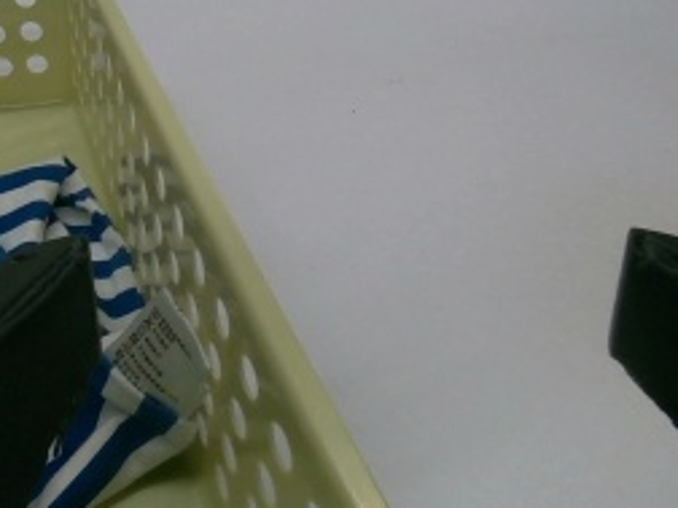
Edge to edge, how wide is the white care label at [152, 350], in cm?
Looks like 2.6 cm.
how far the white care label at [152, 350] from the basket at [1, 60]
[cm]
Somewhere around 18.2 cm.
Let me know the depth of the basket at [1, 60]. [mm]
It's about 262 mm away.
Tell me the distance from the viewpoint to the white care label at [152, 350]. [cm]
The depth is 14.9 cm.
